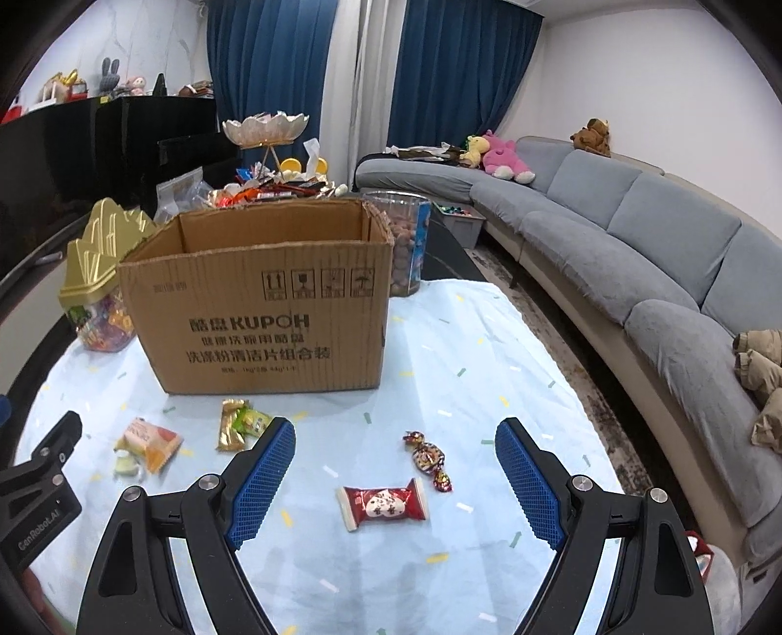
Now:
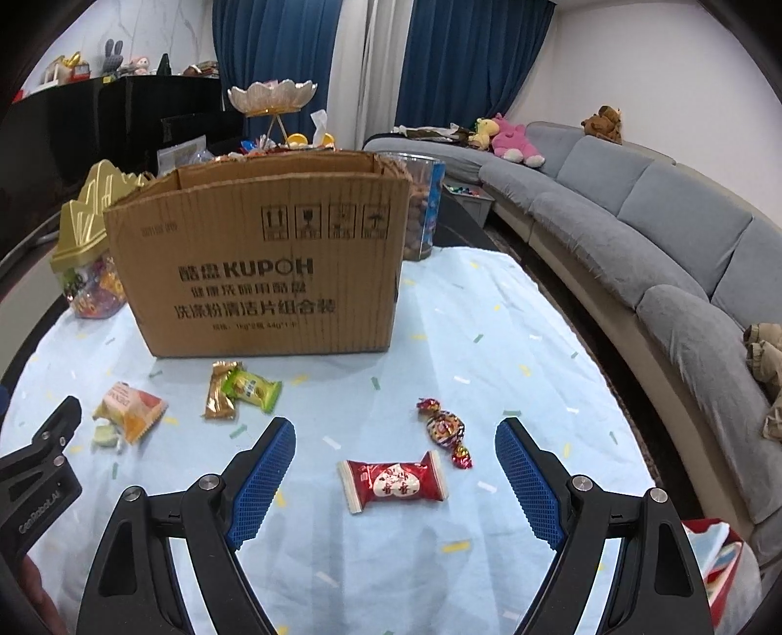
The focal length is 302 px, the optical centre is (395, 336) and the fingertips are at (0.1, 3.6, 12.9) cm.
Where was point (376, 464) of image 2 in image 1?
[368, 490]
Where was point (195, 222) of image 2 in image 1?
[203, 282]
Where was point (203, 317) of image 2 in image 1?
[213, 361]
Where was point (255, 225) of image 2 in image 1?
[256, 287]
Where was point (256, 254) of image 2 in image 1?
[258, 310]
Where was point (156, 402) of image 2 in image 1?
[173, 436]
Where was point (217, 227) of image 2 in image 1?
[223, 288]
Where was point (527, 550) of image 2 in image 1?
[500, 562]
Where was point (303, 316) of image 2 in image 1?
[302, 361]
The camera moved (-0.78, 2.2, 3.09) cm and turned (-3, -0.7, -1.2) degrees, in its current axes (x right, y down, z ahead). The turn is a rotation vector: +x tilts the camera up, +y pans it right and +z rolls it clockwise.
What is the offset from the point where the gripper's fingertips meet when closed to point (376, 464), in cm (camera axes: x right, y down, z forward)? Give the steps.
Match in image 1: (368, 490)
Lens distortion: too large to triangulate
Depth by eye ≈ 17.2 cm
Right of the camera ≈ -1.1 cm
Down from the camera ≈ 7.8 cm
From the fingertips = (right, down, depth) - fingertips = (-1.1, 7.8, 17.2) - (0.1, 3.6, 12.9) = (-1.2, 4.2, 4.3) cm
Between the fingers? no
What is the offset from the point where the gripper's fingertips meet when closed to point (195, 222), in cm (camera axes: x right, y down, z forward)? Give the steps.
Match in image 1: (203, 282)
Lens distortion: too large to triangulate
Depth by eye ≈ 15.3 cm
Right of the camera ≈ -12.9 cm
Down from the camera ≈ -7.3 cm
From the fingertips = (right, down, depth) - fingertips = (-12.9, -7.3, 15.3) - (0.1, 3.6, 12.9) = (-13.0, -10.9, 2.4) cm
Between the fingers? no
